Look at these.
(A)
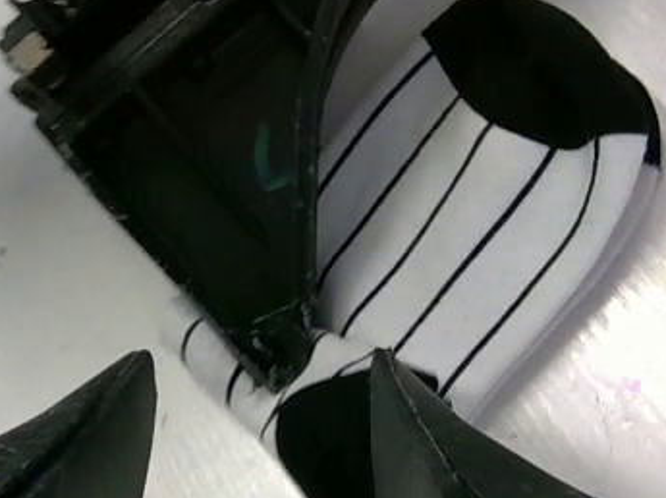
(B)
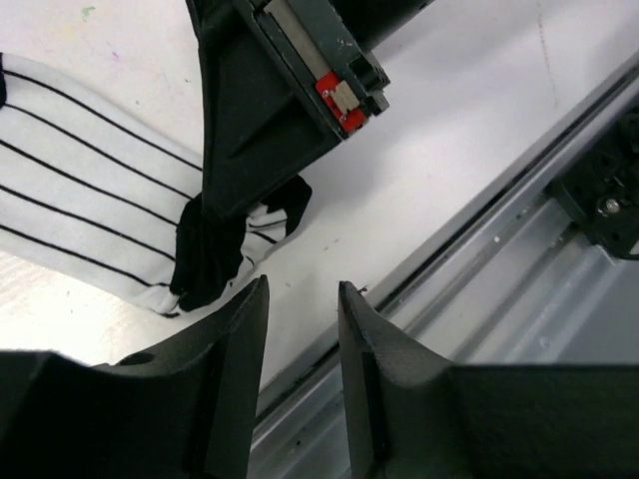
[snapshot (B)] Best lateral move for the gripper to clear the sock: right.
